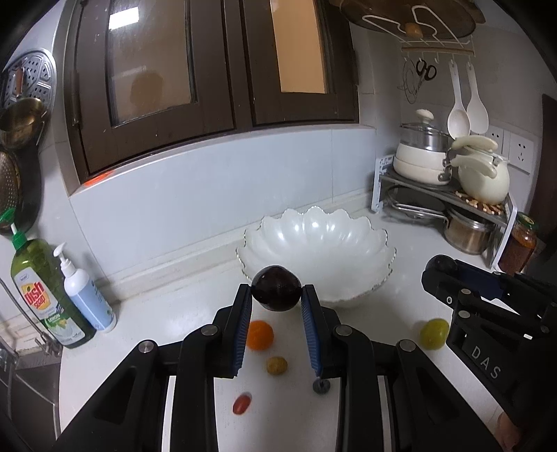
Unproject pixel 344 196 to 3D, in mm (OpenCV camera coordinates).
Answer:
(195, -112, 578)

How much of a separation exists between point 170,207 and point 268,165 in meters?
0.215

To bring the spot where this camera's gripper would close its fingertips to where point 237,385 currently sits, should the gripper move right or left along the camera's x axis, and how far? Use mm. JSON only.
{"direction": "left", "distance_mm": 51}

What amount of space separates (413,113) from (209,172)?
1.983ft

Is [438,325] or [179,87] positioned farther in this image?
[179,87]

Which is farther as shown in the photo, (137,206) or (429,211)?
(429,211)

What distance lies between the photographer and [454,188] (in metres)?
0.394

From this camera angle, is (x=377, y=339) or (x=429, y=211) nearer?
(x=377, y=339)

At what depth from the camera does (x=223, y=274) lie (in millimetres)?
427

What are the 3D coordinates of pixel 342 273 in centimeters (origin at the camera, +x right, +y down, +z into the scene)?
(12.5, 6.9, 38.7)

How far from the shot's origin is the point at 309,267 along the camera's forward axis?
16.29 inches

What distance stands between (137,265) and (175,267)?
85 millimetres

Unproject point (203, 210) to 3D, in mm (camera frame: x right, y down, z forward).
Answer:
(-142, -52, 404)

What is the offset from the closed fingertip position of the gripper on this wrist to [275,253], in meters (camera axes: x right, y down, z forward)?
(-0.001, 0.001, 0.316)

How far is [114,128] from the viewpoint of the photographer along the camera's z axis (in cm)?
29.2

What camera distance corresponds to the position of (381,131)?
0.546m

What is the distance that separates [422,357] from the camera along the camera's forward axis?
53 millimetres

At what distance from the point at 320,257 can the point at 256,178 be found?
0.687 feet

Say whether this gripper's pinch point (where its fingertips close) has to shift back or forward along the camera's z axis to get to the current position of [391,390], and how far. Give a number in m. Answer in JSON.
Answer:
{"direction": "back", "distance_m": 0.079}

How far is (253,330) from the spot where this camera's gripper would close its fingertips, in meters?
0.172

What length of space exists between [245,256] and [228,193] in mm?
134

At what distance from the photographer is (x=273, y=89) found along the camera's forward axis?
16.26 inches

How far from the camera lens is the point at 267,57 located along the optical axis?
36.4cm

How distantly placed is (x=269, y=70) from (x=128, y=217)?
43.7 cm

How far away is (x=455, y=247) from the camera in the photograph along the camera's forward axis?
40.3 centimetres

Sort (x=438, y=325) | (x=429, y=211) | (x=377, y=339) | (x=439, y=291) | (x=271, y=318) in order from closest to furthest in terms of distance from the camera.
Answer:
(x=439, y=291), (x=438, y=325), (x=377, y=339), (x=271, y=318), (x=429, y=211)

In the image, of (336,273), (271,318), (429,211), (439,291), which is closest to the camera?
(439,291)
